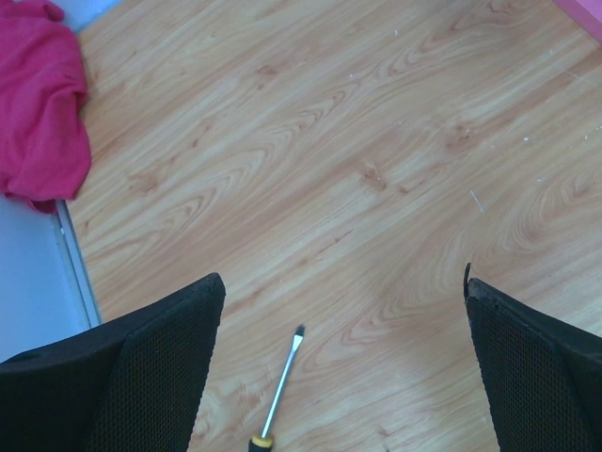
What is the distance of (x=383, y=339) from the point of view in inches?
13.46

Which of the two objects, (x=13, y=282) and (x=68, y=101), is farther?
(x=68, y=101)

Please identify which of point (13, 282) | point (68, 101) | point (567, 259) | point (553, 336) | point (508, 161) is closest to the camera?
point (553, 336)

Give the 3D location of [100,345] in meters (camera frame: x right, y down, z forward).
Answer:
(-0.039, 0.024, 0.084)

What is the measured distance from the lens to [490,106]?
0.357 metres

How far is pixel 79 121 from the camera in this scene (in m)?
0.533

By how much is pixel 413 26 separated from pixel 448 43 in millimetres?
43

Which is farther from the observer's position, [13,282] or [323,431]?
[13,282]

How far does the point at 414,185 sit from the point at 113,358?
32.2 centimetres

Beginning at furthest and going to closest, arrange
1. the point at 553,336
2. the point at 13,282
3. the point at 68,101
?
the point at 68,101
the point at 13,282
the point at 553,336

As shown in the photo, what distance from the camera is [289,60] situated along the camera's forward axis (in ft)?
1.478

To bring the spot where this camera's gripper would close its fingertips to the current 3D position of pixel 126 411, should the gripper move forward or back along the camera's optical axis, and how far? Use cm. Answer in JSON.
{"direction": "back", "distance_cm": 6.1}

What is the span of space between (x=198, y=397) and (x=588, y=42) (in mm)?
419

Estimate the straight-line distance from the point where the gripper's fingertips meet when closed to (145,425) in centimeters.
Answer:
7.7

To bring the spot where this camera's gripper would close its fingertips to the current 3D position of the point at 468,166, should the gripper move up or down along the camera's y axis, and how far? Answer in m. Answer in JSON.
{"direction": "up", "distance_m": 0.074}

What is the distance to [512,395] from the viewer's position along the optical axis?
0.319 ft

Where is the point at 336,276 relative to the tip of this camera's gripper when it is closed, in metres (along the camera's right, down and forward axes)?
(0.018, 0.026, 0.223)

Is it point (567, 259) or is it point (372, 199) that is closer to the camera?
point (567, 259)

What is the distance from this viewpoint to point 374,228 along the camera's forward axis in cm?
36.9

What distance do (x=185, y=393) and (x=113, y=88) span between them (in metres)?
0.515

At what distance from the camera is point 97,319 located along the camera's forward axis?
0.461m

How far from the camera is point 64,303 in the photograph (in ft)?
1.681

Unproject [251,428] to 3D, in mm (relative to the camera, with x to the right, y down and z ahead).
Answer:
(-43, 181, 365)

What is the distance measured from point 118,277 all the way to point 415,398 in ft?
1.091

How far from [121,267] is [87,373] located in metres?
0.418

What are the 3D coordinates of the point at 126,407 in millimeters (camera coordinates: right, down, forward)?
(-36, 38, 87)

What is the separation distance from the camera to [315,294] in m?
0.374
